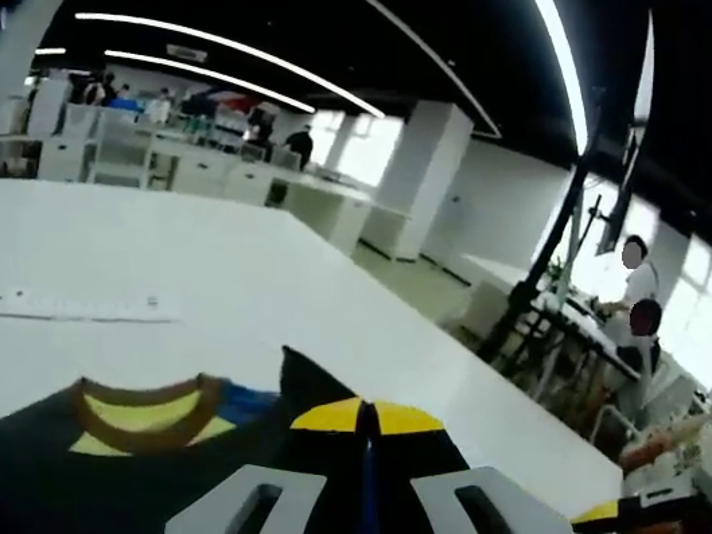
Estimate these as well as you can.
depth of the white counter @ <125, 253>
Answer in m. Format: JSON
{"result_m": 0.34}
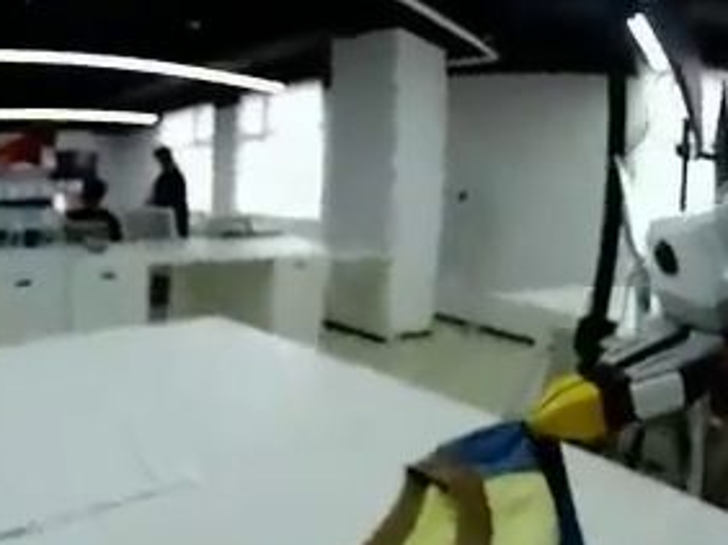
depth of pixel <520, 326>
Answer in m. Format: JSON
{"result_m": 4.84}
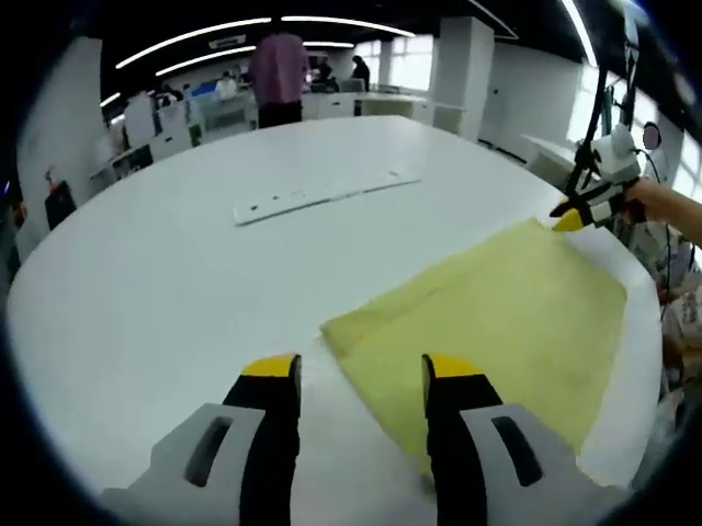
depth of pixel <455, 218>
Answer in m. Format: JSON
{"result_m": 0.29}
